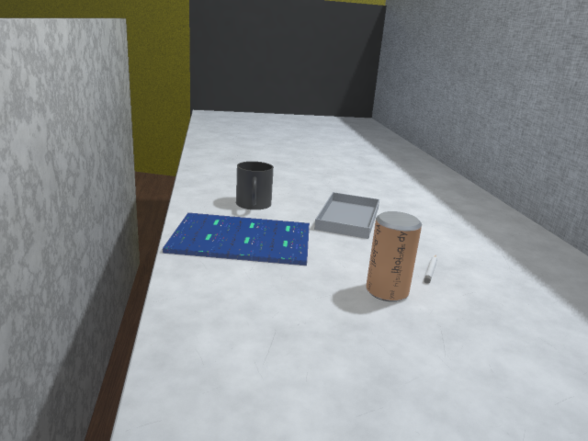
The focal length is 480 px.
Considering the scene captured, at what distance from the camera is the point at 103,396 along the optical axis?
1500 mm

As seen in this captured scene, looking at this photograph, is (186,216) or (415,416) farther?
(186,216)

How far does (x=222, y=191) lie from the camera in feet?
3.652

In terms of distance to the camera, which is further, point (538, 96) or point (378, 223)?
point (538, 96)

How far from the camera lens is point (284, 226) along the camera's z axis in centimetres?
92.4

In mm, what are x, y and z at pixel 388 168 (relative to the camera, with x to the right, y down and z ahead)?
(276, -152, 1404)

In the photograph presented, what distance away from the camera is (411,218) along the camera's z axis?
69.7 centimetres

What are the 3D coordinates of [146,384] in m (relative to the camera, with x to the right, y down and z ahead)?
(-0.159, 0.177, 0.517)

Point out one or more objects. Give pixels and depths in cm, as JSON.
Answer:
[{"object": "can", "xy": [393, 255], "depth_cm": 67.9}, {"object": "mug", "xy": [254, 185], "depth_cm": 96.5}, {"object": "tray", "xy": [347, 214], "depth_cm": 102.5}, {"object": "book", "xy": [241, 239], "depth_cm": 85.5}]

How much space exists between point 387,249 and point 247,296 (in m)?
0.212

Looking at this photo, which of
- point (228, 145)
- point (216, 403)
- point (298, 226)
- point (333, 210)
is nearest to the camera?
point (216, 403)

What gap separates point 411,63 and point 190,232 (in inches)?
48.76

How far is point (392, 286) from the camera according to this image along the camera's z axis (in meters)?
0.697

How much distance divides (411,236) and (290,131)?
1.184 metres

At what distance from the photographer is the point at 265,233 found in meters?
0.885

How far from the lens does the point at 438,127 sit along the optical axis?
153.7cm

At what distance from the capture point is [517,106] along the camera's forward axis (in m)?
1.137

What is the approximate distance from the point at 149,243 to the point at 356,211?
68.50 inches
